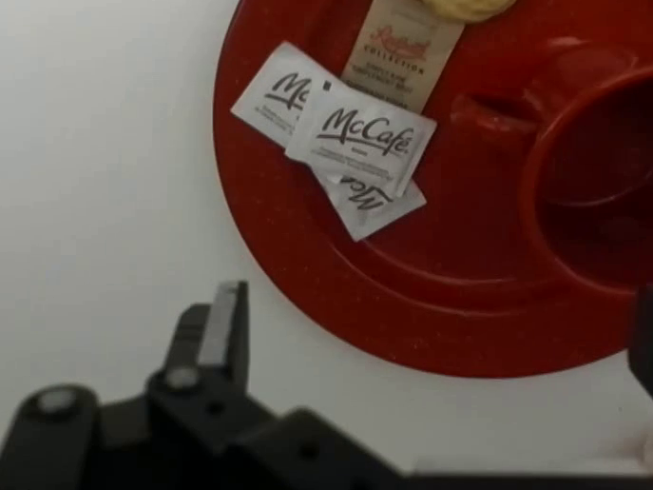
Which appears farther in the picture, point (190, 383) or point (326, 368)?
point (326, 368)

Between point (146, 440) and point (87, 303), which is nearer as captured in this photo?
point (146, 440)

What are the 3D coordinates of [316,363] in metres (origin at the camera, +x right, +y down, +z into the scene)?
(-0.006, 0.070, 0.409)

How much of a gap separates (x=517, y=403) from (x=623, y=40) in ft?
0.683

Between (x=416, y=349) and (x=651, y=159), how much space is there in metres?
0.154

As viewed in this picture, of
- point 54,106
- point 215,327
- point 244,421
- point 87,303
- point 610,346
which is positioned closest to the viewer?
point 244,421

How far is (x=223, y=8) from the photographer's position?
0.328m

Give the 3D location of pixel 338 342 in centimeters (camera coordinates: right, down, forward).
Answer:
(0.7, 5.6, 40.2)

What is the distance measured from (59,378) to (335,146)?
0.233m

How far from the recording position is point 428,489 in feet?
0.284

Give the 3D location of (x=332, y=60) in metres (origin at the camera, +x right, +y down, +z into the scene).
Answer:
(0.003, -0.088, 0.331)

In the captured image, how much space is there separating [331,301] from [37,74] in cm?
19.2

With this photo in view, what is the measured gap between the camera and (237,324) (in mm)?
136

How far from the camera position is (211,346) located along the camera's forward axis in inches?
4.98

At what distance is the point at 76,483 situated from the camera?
0.089 metres

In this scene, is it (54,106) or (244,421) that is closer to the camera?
(244,421)

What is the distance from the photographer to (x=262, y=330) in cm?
40.2

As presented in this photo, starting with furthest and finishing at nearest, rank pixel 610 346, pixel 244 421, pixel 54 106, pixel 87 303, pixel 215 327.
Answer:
pixel 87 303, pixel 610 346, pixel 54 106, pixel 215 327, pixel 244 421

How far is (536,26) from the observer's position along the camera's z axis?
1.050 feet

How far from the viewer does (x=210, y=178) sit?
14.35 inches

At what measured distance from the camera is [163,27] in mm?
334

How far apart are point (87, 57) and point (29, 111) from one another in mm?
45

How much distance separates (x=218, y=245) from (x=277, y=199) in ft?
0.168
